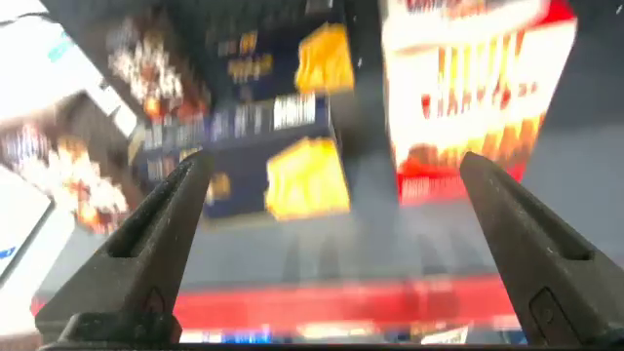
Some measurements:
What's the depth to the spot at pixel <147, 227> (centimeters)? 8.5 centimeters.
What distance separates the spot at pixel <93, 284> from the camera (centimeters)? 6.8 centimeters.
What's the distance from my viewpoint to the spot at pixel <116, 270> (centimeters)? 7.0 centimeters.
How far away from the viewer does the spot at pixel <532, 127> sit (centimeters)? 14.2 centimeters.
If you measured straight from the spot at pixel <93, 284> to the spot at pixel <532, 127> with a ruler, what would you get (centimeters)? 17.0 centimeters.
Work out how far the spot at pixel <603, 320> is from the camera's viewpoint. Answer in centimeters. 6.3 centimeters.
